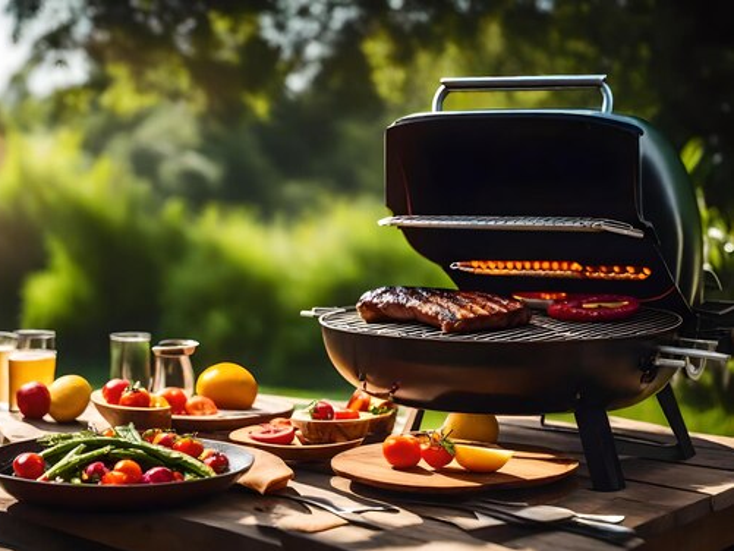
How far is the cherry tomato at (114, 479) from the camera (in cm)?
251.4
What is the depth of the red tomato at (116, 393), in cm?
333.8
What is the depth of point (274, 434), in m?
3.03
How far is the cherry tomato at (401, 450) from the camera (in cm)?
268.0
